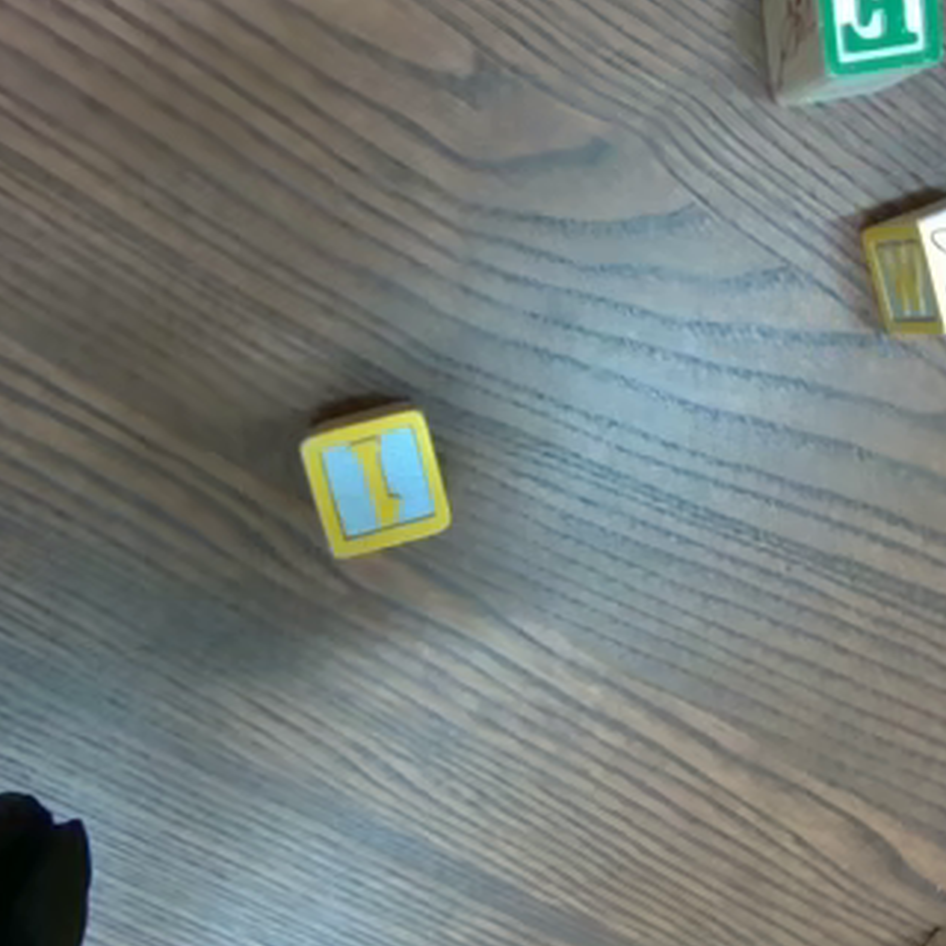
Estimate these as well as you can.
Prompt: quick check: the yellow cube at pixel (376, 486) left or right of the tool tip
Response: left

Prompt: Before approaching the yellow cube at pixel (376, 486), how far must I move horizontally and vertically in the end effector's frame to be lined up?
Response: left by 35 mm / down by 21 mm

